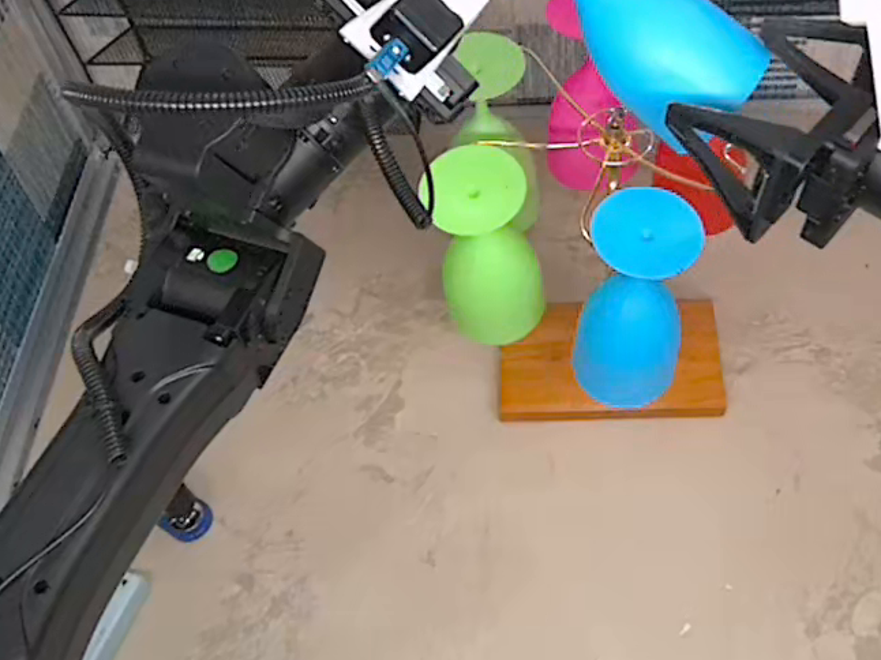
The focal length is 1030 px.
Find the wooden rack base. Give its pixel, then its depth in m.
(532, 389), 0.969 m
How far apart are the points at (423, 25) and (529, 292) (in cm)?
30.4
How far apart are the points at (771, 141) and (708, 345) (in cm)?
56.0
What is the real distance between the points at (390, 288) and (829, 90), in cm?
59.3
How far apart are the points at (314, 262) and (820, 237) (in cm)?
26.9
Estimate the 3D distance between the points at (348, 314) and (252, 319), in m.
0.539
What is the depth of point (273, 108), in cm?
50.7
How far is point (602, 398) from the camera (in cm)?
78.5
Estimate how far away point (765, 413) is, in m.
0.979
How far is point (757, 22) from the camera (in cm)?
117.9
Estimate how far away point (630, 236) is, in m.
0.684
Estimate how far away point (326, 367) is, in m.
1.016
